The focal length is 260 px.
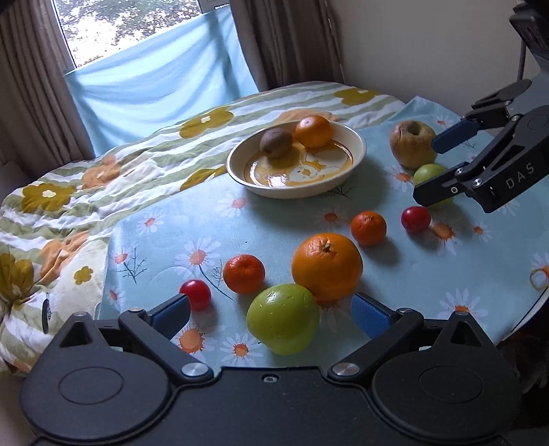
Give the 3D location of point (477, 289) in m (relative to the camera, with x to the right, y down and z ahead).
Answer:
(0.196, 0.048, 0.180)

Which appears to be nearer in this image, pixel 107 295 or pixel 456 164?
pixel 107 295

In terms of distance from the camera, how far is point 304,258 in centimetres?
20.0

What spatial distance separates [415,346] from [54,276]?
939mm

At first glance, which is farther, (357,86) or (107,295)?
(357,86)

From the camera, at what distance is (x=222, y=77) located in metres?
1.34

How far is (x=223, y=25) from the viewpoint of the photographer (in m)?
1.11

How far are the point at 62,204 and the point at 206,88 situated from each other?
1.06m

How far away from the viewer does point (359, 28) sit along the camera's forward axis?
0.92m

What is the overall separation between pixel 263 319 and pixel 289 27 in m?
1.57

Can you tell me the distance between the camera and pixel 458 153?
0.32 m

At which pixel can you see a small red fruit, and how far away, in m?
(196, 294), 0.227 m

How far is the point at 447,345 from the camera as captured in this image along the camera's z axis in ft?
0.21

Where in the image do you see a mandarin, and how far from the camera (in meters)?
(243, 273), 0.223 meters

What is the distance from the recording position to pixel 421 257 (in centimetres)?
22.2

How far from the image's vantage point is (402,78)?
0.90m

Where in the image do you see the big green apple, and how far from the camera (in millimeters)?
(283, 318), 169 millimeters

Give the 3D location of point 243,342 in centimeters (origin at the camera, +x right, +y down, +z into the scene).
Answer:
(-2.4, 9.0, 20.8)

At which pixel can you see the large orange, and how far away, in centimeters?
(327, 266), 19.0 centimeters

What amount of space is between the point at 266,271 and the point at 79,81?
1.66 m

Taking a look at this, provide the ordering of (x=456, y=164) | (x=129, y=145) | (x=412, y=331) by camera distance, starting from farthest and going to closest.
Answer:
(x=129, y=145) → (x=456, y=164) → (x=412, y=331)
